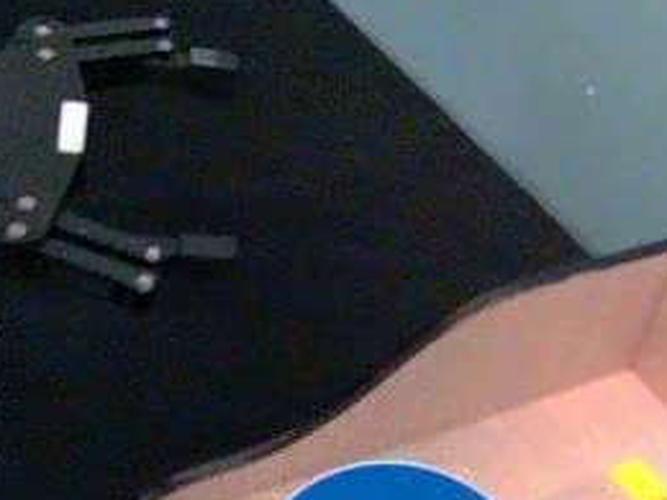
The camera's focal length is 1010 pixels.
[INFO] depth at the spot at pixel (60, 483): 38.8 cm.
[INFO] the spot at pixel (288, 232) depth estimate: 52.8 cm.
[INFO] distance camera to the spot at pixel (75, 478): 39.1 cm.
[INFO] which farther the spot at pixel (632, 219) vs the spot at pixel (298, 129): The spot at pixel (298, 129).
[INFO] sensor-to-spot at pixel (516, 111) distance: 58.5 cm.
